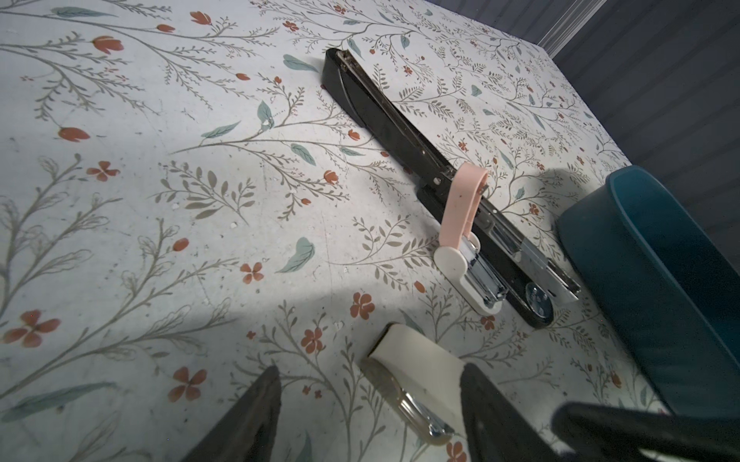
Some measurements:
(1) Should a person facing the camera turn right to look at the teal tray at 640,260?
A. no B. yes
Solution: A.
(2) Assuming the long black stapler at 400,131 and the small white block at 416,368 were identical in real size, which would cover fewer pixels, the long black stapler at 400,131 or the small white block at 416,368?
A. the small white block B. the long black stapler
Solution: B.
(3) If I tell someone to run a cable straight from the camera to one object, which needs more cable, the long black stapler at 400,131 or the small white block at 416,368?
A. the long black stapler B. the small white block
Solution: A.
